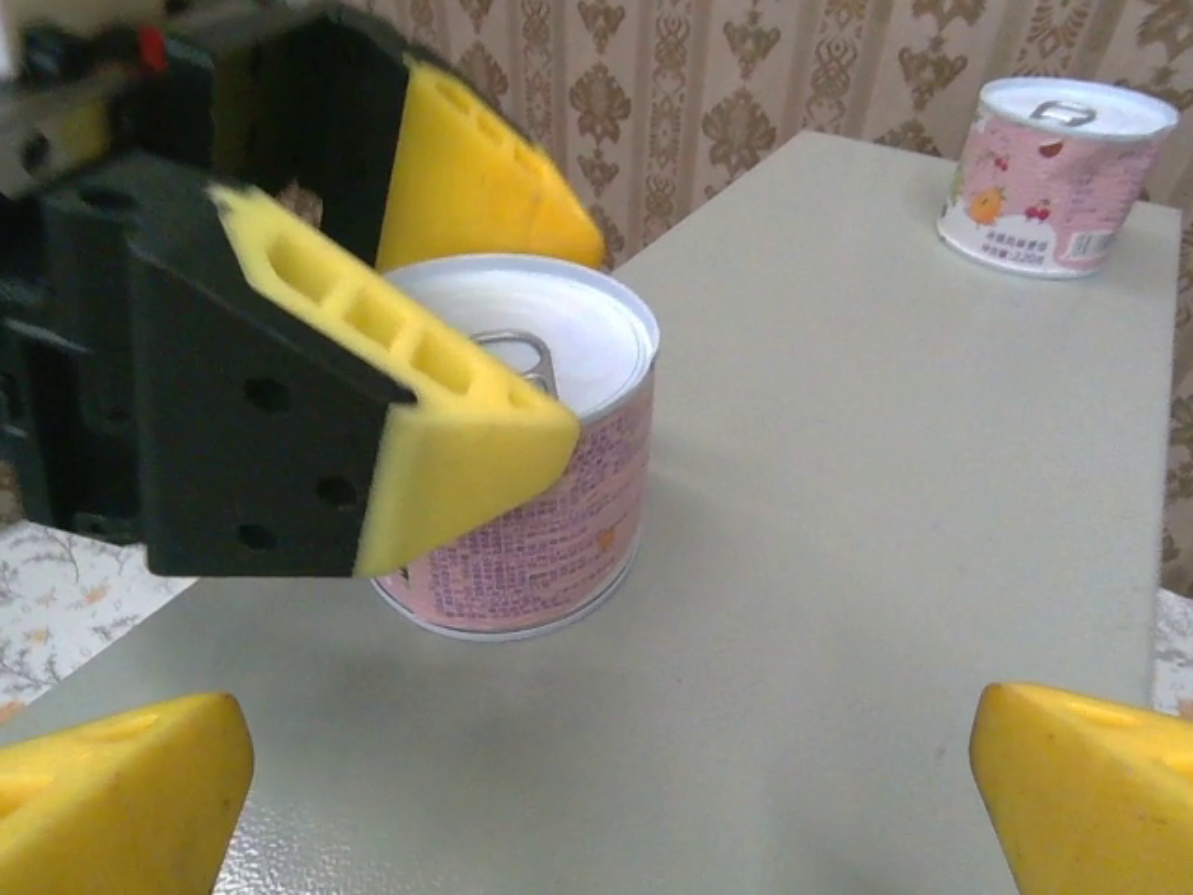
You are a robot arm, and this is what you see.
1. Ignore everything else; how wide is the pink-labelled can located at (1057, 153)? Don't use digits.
seven centimetres
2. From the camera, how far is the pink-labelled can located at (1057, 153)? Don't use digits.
twenty-nine centimetres
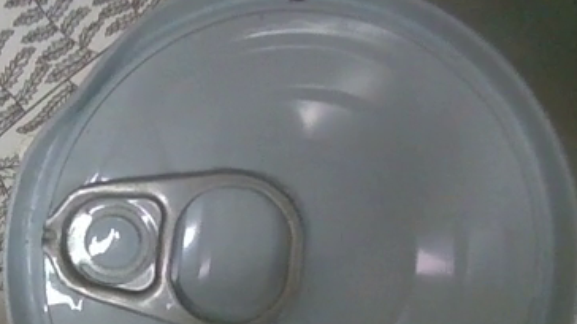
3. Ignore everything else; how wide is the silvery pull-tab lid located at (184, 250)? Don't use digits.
two centimetres
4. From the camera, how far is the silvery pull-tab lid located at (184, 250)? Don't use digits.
eight centimetres
